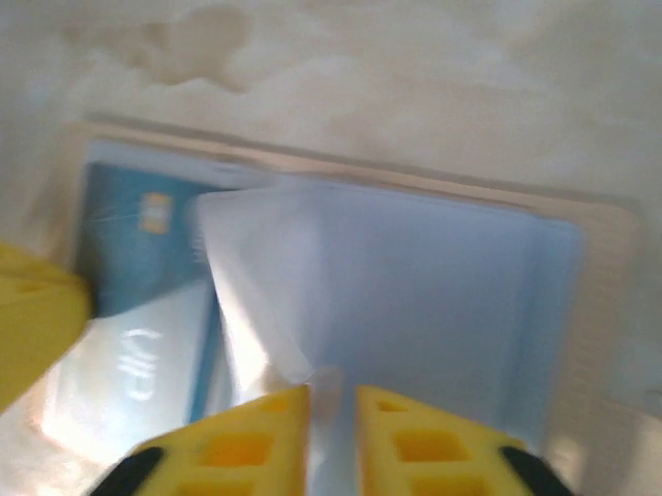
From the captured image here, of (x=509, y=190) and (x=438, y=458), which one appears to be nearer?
(x=438, y=458)

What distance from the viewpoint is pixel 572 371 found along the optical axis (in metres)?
0.09

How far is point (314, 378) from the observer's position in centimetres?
10.6

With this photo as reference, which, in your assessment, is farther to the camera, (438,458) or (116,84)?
(116,84)

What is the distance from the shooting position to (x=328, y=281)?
0.11m

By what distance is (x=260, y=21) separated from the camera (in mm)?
121

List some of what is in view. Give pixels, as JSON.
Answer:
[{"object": "clear sleeve leaf", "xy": [310, 300]}]

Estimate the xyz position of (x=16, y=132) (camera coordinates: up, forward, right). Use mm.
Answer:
(44, 149, -117)

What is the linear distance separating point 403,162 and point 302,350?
0.06m

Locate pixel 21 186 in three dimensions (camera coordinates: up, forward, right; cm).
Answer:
(2.4, 14.7, -11.3)

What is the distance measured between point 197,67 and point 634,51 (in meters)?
0.12

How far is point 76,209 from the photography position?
0.14 m

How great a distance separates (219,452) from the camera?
0.07 m

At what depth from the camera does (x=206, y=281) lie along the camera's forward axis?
4.59 inches

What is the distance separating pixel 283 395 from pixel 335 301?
0.03 meters

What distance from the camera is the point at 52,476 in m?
0.13

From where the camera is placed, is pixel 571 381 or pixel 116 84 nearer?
pixel 571 381

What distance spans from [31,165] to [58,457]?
0.10 metres
